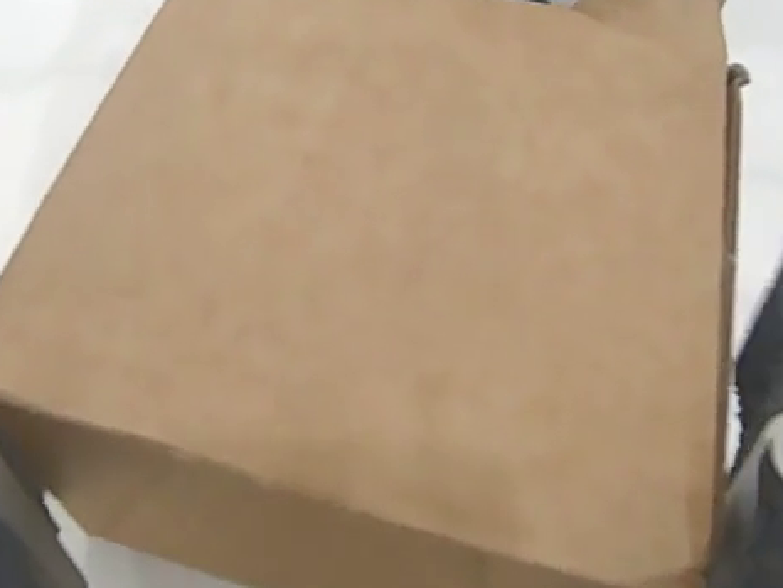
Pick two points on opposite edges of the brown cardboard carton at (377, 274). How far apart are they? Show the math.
Physical span ≈ 8.2 cm
Endpoints: (42, 201), (729, 352)
Apparent span = √((729 − 42)² + (352 − 201)²) = 703 px
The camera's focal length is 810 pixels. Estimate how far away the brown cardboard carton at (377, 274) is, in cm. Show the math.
Distance = focal length × physical span / apparent span = 810 × 8.2 / 703 = 9.4 cm
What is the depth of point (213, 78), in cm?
10.7
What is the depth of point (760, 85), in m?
0.237
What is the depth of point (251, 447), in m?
0.080
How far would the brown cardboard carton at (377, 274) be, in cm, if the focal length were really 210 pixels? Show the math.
Distance = focal length × physical span / apparent span = 210 × 8.2 / 703 = 2.4 cm
